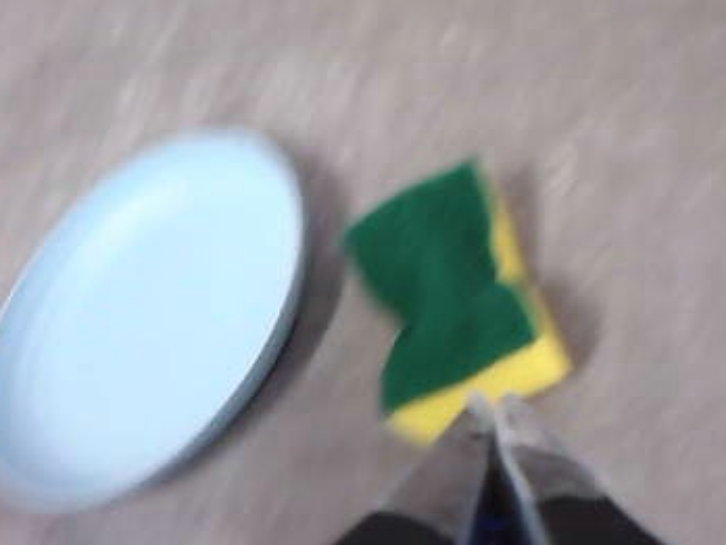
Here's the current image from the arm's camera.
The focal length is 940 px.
**how far sideways is the sponge from the tool tip**
2.0 cm to the left

**Moving forward 13 cm along where it's aimed, does the hand stay short of the sponge?**
yes

